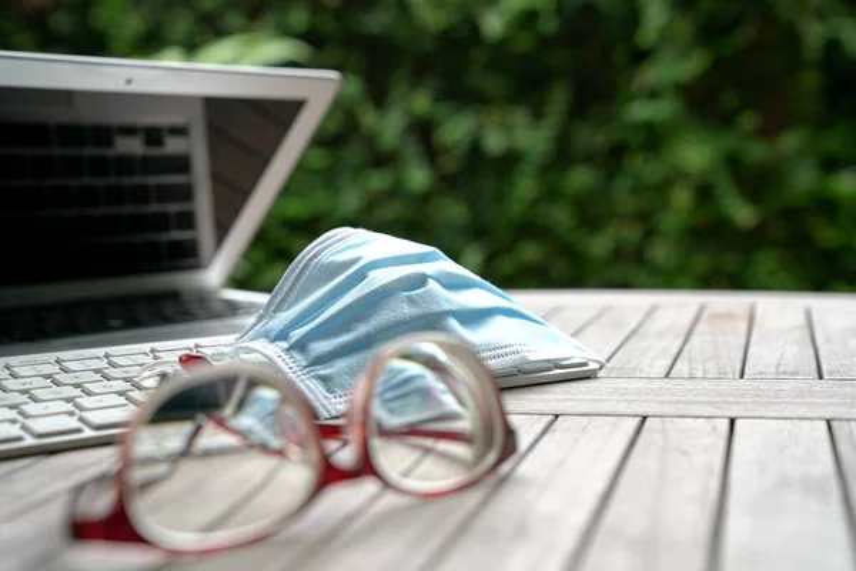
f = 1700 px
- the eyeglasses len: 127 mm
- shallower of the face mask @ [381, 311] and the eyeglasses: the eyeglasses
- the red eyeglass frame tip-to-tip length: 132 mm
- the eyeglass lens @ [220, 463] distance from lens: 497 mm
- the eyeglass lens @ [220, 463] - width: 46 mm
